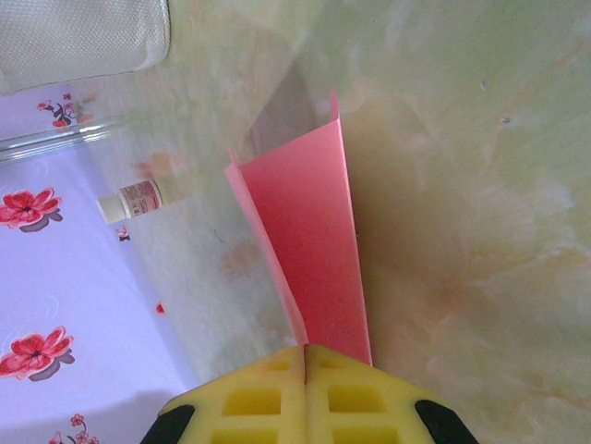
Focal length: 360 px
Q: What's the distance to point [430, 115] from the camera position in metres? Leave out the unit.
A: 0.084
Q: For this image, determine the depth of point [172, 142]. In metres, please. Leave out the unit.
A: 0.249
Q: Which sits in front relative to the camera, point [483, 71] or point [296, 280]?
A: point [483, 71]
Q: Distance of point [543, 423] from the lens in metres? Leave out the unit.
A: 0.090
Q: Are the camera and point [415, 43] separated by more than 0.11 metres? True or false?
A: False.
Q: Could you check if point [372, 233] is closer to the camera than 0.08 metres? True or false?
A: False.
